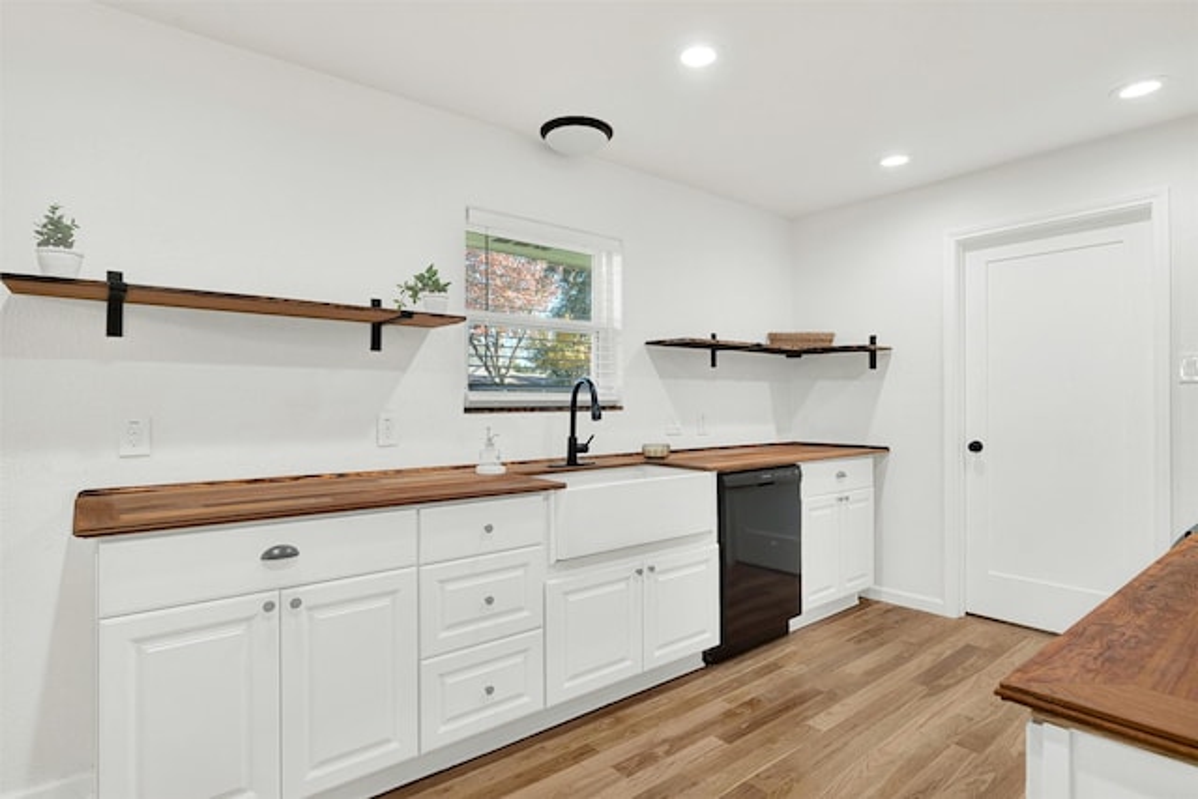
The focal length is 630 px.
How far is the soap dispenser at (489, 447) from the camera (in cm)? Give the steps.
Opposite edges: (491, 428), (479, 474)
True size ≈ 21.1 cm
Size in the image = √((491 - 479)² + (474 - 428)²) = 48 px
Distance = focal length · true size / size in the image = 630 · 21.1 / 48 = 276.9 cm
